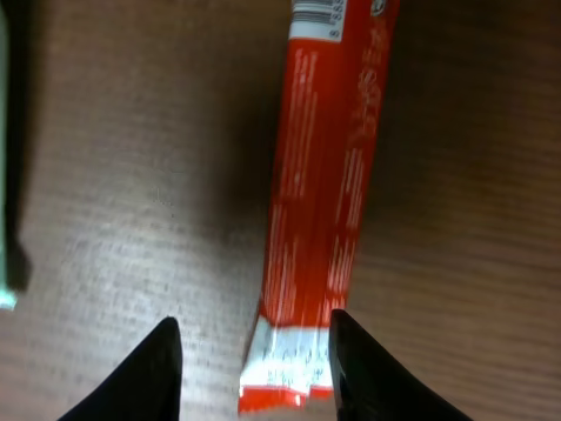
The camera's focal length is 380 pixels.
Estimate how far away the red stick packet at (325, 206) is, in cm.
11.2
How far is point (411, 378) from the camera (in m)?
0.06
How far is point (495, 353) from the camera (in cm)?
13.3
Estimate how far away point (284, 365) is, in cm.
12.0
